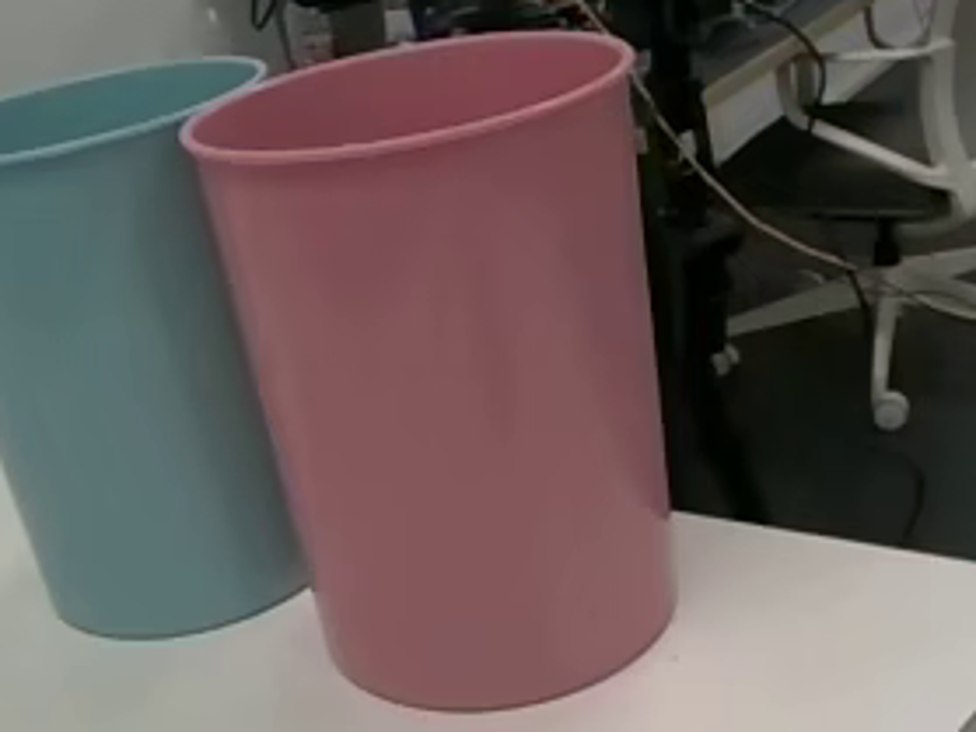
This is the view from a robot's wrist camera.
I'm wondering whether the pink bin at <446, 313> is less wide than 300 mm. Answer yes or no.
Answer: yes
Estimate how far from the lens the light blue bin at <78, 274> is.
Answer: Around 532 mm.
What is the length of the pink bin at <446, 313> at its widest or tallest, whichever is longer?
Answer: Looks like 266 mm.
